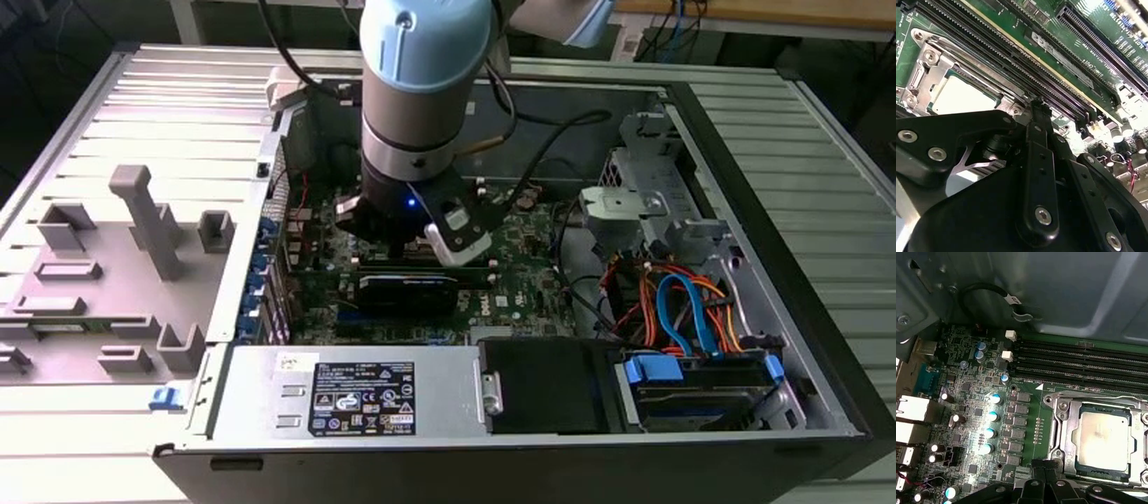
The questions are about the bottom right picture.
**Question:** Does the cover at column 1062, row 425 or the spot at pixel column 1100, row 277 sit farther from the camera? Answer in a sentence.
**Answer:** The cover at column 1062, row 425 is further.

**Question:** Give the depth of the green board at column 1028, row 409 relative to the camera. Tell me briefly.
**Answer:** Approximately 0.178 m.

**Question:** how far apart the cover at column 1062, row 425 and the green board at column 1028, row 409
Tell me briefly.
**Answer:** 0.031 m or so.

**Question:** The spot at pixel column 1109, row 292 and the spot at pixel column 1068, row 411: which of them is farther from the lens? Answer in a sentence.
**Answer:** The more distant is the spot at pixel column 1068, row 411.

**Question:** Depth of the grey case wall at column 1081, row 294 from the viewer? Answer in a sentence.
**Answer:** It's roughly 0.149 m from the lens.

